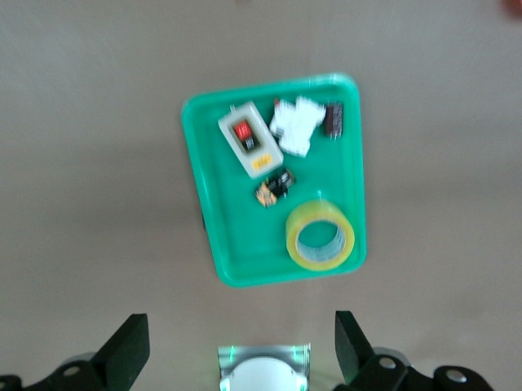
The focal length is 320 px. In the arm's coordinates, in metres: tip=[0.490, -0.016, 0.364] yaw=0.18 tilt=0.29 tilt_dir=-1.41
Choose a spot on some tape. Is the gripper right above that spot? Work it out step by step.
Tape: at (327, 257)
Going straight down, the gripper lands at: (257, 160)
Error right in the picture ≈ 0.116 m
Error up in the picture ≈ -0.175 m
Picture right, in the arm's axes = (cos(yaw), sin(yaw)) = (cos(0.18), sin(0.18)) = (0.984, 0.179)
Picture up, in the arm's axes = (-sin(yaw), cos(yaw)) = (-0.179, 0.984)
Move = error right × picture right + error up × picture up = 0.116 × (0.984, 0.179) + (-0.175) × (-0.179, 0.984) = (0.145, -0.151) m
New position = tip + move = (0.490, -0.016) + (0.145, -0.151) = (0.635, -0.167) m
Length of the move = √(0.145² + (-0.151)²) = 0.209 m
Lined up (within 0.02 m)? 0.209 ≥ 0.02, so no
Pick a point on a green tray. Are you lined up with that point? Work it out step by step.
Green tray: at (245, 231)
Going straight down, the gripper lands at: (257, 160)
Error right in the picture ≈ -0.024 m
Error up in the picture ≈ -0.142 m
Picture right, in the arm's axes = (cos(yaw), sin(yaw)) = (cos(0.18), sin(0.18)) = (0.984, 0.179)
Picture up, in the arm's axes = (-sin(yaw), cos(yaw)) = (-0.179, 0.984)
Move = error right × picture right + error up × picture up = -0.024 × (0.984, 0.179) + (-0.142) × (-0.179, 0.984) = (0.002, -0.144) m
New position = tip + move = (0.490, -0.016) + (0.002, -0.144) = (0.492, -0.160) m
Length of the move = √(0.002² + (-0.144)²) = 0.144 m
Lined up (within 0.02 m)? 0.144 ≥ 0.02, so no
